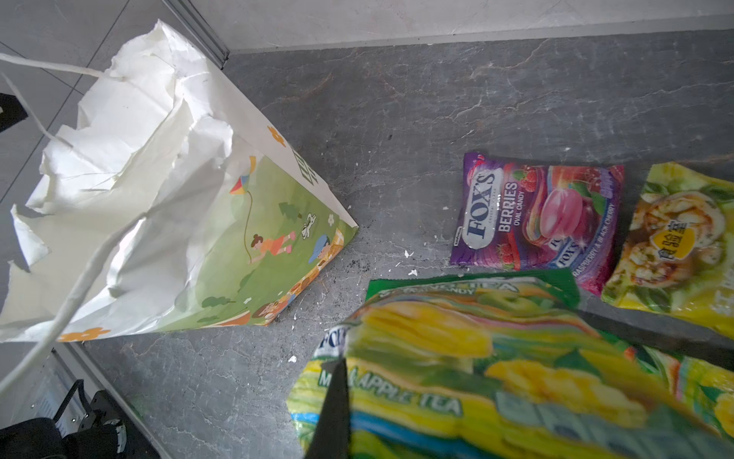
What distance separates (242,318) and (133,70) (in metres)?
0.238

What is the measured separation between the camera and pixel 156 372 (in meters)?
0.434

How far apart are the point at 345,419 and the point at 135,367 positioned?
22.58 inches

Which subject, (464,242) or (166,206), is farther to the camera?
(464,242)

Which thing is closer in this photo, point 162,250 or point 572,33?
point 162,250

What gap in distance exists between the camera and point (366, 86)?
1.485 feet

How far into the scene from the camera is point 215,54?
2.229 ft

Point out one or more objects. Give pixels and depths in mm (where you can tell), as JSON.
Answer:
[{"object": "purple packet", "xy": [536, 215], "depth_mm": 271}, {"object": "yellow-green packet", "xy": [675, 238]}, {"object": "green-yellow packet", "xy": [436, 338]}]

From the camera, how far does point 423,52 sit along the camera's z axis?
0.427 m

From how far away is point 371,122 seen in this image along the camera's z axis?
1.393ft

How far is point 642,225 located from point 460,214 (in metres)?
0.155

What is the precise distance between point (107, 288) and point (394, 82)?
44.2 centimetres

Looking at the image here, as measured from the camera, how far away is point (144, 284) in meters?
0.163

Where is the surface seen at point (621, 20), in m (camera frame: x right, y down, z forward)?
(0.348, -0.251, 0.330)

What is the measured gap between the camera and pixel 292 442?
321mm

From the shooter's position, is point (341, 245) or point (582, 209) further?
point (341, 245)

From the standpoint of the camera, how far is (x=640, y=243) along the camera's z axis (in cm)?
23.0

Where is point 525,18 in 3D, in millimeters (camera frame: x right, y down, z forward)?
(254, -287, 372)
